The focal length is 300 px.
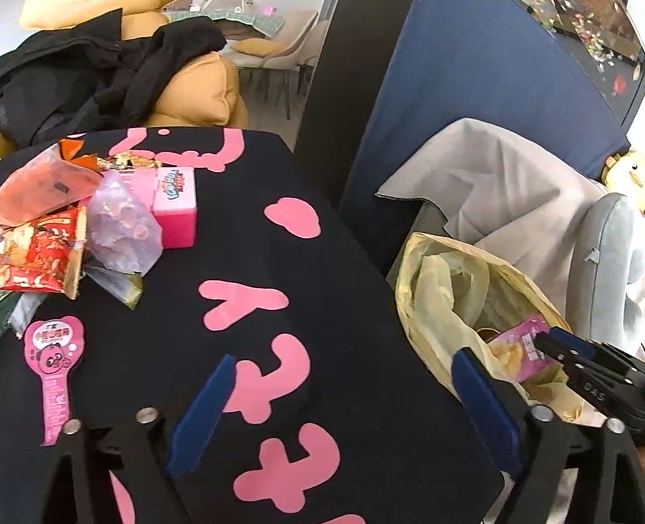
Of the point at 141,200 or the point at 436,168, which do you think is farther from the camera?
the point at 436,168

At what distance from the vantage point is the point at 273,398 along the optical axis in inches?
7.06

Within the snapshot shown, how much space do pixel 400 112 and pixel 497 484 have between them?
1.680ft

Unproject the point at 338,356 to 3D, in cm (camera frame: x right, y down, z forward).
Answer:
(1.1, 7.2, 21.7)

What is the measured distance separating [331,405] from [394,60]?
0.455 meters

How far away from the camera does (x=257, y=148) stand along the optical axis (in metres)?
0.441

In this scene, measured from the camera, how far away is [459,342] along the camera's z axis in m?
0.220

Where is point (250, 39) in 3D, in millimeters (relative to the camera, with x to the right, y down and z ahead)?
(-562, -1655, 1708)

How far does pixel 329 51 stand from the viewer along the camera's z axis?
0.637 meters

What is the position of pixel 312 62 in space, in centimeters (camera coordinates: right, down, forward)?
(-11.3, -164.3, 204.5)

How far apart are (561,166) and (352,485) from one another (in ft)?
1.739

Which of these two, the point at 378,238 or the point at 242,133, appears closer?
the point at 242,133

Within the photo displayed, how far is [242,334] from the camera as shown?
0.208 metres

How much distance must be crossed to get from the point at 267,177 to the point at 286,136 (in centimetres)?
169.4

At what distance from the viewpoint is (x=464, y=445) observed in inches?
7.13

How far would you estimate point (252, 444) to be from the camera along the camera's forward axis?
5.99 inches

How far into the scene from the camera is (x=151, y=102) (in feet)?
1.476

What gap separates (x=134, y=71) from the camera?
1.496 feet

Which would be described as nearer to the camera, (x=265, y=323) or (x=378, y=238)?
(x=265, y=323)

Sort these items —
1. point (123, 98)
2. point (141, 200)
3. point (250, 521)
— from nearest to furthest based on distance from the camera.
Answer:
1. point (250, 521)
2. point (141, 200)
3. point (123, 98)

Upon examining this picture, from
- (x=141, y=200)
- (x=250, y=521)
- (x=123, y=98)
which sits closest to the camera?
(x=250, y=521)

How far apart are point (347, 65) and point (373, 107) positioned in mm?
205

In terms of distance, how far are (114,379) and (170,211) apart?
0.445 feet
